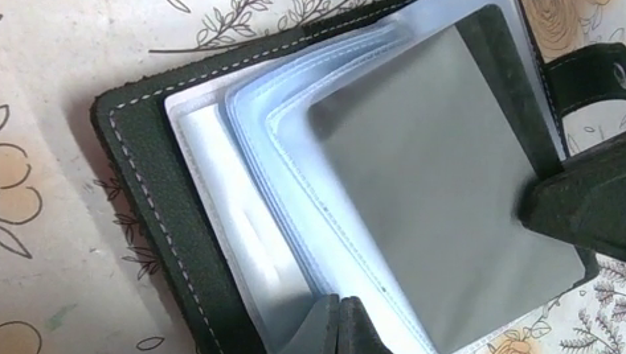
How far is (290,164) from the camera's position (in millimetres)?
136

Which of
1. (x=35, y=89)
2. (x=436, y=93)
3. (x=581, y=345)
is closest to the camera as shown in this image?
(x=35, y=89)

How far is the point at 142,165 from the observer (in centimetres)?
12.2

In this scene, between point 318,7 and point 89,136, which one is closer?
point 89,136

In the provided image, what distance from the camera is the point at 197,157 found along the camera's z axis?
128 mm

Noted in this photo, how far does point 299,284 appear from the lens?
0.461ft

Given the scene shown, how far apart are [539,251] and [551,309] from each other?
0.064 m

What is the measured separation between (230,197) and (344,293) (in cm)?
3.9

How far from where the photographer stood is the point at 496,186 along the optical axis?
0.150 meters

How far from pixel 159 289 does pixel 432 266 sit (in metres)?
0.070

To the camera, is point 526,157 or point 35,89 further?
point 526,157

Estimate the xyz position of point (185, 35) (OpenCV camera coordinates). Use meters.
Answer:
(-0.030, -0.033, 0.140)

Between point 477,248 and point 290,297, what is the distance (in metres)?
0.053

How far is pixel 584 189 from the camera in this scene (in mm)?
141

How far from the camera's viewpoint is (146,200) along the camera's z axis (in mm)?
122

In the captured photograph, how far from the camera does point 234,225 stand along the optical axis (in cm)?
13.2

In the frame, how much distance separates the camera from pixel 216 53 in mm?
144

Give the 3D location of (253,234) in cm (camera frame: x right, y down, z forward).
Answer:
(-1.4, 1.4, 13.4)

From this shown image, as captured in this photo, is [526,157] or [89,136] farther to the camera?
[526,157]

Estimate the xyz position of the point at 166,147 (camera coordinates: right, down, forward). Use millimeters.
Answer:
(-31, -6, 125)

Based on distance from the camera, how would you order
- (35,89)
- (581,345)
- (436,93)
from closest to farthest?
1. (35,89)
2. (436,93)
3. (581,345)

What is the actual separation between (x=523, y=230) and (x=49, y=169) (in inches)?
4.68

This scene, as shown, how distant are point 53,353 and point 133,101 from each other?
5.5 cm
